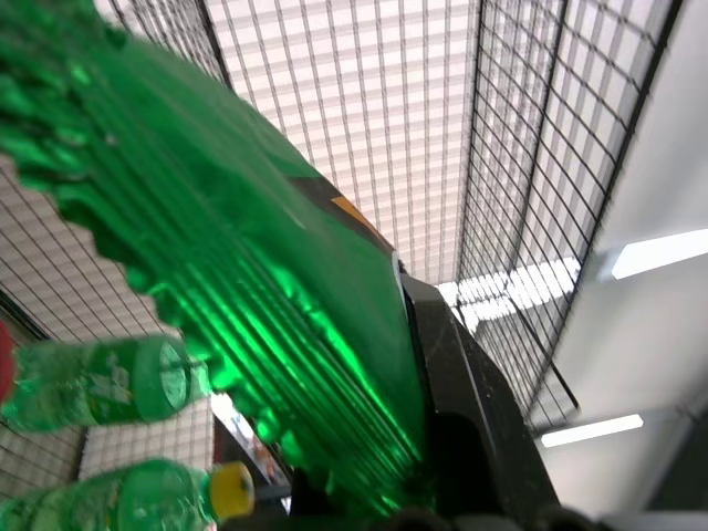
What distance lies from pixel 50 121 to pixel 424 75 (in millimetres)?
529

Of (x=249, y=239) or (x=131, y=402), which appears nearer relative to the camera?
(x=249, y=239)

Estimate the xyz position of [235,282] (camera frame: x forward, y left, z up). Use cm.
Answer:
(7.1, 1.9, -0.3)

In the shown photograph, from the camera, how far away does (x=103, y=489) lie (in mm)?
256

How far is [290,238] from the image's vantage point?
0.073 metres

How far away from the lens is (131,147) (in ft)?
0.219

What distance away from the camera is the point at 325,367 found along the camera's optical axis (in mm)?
68

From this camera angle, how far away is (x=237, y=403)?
72 mm

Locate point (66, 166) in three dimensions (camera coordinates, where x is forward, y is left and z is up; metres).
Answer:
(0.065, 0.043, 0.015)

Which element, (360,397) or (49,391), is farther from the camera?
(49,391)

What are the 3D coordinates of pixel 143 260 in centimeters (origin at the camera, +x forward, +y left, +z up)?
(7.0, 3.4, 0.1)

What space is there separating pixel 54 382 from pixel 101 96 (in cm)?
27.4

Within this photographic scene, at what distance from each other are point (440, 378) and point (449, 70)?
543mm

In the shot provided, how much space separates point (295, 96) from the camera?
51.9 cm

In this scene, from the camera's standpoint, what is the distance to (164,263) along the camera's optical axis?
0.230 ft

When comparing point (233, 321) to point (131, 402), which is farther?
point (131, 402)

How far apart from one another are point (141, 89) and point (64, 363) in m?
0.275

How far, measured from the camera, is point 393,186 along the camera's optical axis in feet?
2.049

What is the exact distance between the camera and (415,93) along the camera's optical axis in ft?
1.781

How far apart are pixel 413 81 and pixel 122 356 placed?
440 mm
